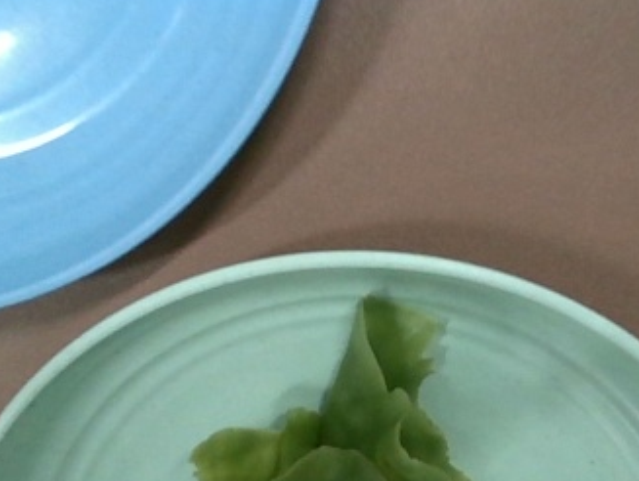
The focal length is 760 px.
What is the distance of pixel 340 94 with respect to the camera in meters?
0.172

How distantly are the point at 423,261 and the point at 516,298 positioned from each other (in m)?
0.020

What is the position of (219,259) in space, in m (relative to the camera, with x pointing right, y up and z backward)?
(-0.023, -0.005, -0.181)

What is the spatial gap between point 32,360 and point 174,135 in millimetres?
73

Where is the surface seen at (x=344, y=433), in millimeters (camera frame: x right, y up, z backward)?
(6, -42, -164)

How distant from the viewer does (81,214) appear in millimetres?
163

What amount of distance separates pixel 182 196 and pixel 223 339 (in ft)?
0.121

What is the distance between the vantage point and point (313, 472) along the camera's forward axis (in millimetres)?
154

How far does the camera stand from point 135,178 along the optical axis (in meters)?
0.159

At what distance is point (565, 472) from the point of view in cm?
16.9

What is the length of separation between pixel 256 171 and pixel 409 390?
0.060 meters

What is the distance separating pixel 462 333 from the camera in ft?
0.537

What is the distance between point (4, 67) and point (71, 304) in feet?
0.179

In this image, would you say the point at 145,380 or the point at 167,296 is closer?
the point at 167,296

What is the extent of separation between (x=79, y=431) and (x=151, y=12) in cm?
9.4

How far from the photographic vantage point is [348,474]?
15.5 centimetres

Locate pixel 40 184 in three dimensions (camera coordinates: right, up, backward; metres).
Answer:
(-0.059, 0.011, -0.170)

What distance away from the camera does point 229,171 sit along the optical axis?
0.177m

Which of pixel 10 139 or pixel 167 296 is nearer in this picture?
pixel 167 296

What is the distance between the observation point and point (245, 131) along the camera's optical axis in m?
0.147
